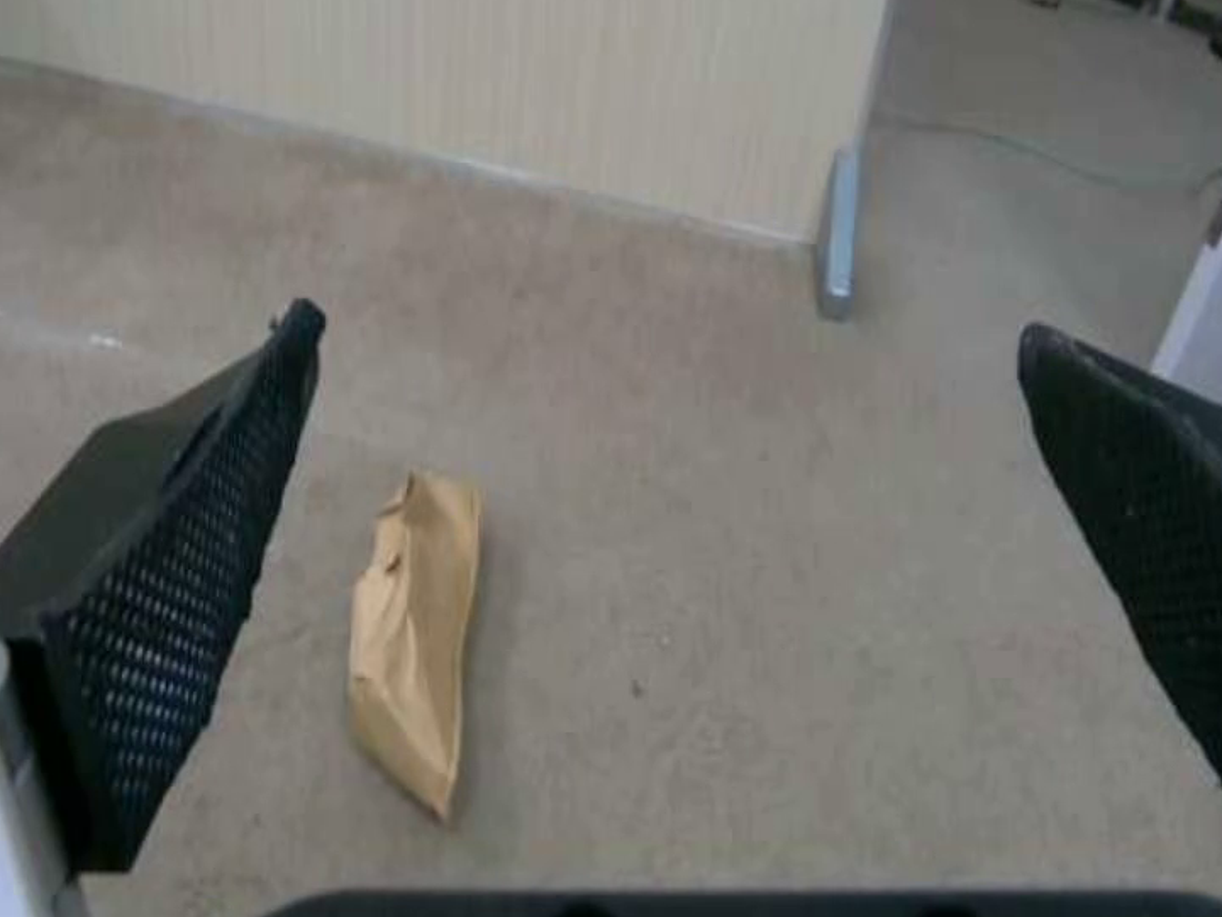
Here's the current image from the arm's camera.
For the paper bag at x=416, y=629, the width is 76 millimetres.
